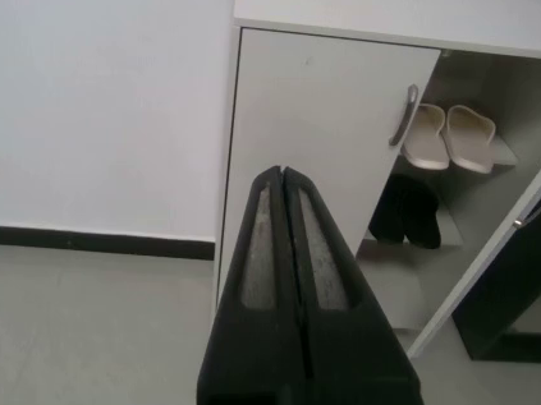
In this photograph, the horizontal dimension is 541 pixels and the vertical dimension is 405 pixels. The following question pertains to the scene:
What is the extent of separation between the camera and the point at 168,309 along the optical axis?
3.246 feet

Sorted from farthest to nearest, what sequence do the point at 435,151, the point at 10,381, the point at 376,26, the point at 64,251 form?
the point at 64,251
the point at 10,381
the point at 435,151
the point at 376,26

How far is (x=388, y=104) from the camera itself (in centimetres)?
53.6

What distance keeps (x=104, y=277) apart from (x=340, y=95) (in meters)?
0.78

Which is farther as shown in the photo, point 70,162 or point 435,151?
point 70,162

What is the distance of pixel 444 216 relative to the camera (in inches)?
35.29

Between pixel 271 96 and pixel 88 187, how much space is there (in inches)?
24.19

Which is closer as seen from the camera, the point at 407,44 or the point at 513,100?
the point at 407,44

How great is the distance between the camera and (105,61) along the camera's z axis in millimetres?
752

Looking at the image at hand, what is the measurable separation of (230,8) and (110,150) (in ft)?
1.30

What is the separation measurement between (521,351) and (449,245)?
1.162 ft

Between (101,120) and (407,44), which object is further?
(101,120)

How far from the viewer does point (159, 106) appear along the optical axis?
81.8cm

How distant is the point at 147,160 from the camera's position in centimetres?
90.2

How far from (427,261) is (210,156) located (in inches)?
21.48

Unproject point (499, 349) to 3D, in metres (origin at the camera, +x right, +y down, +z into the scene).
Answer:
(0.521, 0.336, 0.980)

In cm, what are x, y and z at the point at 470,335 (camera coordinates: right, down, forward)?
(47.7, 31.9, 102.9)

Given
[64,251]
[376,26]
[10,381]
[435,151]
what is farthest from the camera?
[64,251]

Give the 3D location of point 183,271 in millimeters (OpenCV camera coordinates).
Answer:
(-224, 176, 1063)

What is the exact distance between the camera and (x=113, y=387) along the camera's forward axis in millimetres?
850

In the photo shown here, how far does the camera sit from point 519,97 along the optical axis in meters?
0.71

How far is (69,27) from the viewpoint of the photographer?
70.8 cm

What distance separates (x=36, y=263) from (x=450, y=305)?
0.96 metres
